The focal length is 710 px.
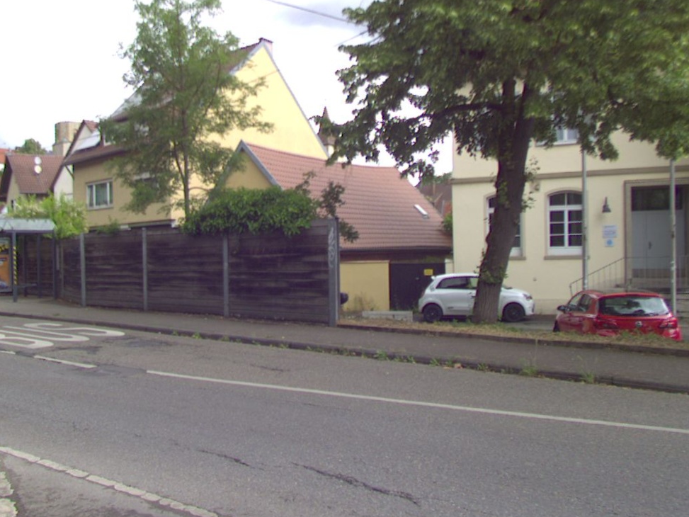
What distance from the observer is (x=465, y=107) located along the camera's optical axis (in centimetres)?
1569

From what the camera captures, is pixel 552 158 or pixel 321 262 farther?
pixel 552 158

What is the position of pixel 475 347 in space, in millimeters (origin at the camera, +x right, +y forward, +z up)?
(1863, 10710, -1264)

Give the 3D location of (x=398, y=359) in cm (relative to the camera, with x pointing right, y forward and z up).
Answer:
(74, 1041, -141)

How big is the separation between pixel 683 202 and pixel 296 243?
16.2 meters

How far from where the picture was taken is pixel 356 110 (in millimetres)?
16227

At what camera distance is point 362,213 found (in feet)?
107

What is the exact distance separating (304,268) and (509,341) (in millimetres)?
4433

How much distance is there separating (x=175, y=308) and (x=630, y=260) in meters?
15.5

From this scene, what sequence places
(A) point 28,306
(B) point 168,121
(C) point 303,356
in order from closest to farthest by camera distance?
(C) point 303,356 < (B) point 168,121 < (A) point 28,306

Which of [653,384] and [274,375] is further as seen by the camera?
[274,375]

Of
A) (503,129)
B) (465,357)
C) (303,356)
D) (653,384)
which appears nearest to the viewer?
(653,384)

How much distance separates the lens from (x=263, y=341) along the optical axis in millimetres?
12076

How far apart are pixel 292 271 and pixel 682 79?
7.98 metres

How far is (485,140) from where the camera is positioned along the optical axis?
51.6 feet

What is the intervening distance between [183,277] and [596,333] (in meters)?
8.92

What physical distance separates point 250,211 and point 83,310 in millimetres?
6376

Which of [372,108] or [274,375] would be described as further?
[372,108]

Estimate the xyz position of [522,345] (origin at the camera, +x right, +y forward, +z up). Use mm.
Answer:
(2594, 11011, -1265)

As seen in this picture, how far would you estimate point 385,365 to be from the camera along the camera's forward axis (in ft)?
32.5

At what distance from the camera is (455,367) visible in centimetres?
976

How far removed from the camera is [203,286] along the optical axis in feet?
52.6

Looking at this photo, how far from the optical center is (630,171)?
24.7 meters
